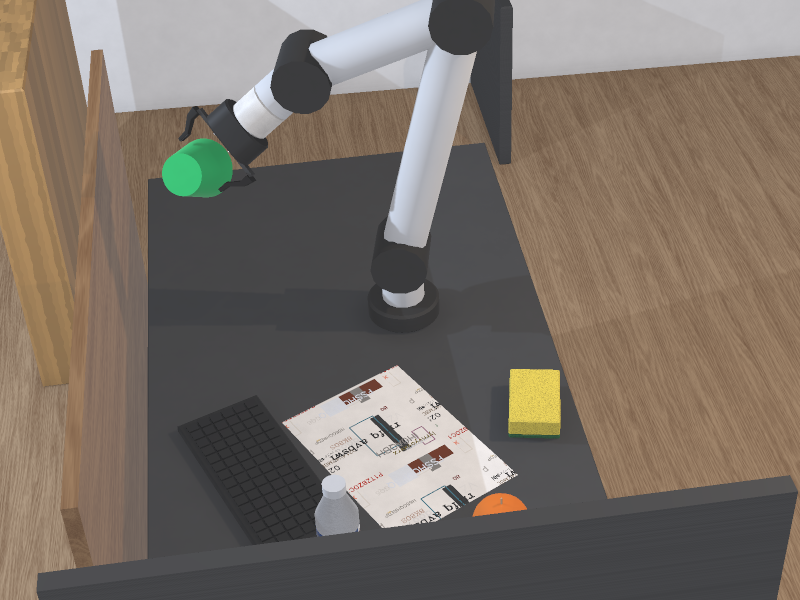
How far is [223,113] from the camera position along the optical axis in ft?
6.890

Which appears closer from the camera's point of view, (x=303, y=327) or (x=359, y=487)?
(x=359, y=487)

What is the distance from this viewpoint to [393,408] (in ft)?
6.963

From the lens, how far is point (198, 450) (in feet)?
6.723

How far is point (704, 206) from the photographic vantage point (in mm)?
3663

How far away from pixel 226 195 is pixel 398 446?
28.75 inches

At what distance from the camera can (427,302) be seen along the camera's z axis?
2.261m

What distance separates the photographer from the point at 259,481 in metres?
1.992

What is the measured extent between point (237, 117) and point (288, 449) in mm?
493

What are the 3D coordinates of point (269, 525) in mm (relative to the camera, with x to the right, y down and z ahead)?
(-178, 307, 1927)

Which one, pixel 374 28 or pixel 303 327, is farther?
pixel 303 327

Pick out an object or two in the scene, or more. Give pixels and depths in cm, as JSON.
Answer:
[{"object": "sponge", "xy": [534, 403], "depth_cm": 206.9}, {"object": "keyboard", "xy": [256, 471], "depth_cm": 200.7}]

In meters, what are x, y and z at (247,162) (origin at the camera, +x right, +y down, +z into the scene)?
(-0.228, -0.206, 2.122)

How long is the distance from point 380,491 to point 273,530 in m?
0.166

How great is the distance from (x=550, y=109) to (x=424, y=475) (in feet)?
7.339

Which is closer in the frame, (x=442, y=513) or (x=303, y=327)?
(x=442, y=513)

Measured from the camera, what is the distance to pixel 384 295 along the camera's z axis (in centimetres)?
226.0

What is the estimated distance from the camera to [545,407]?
2.062 m
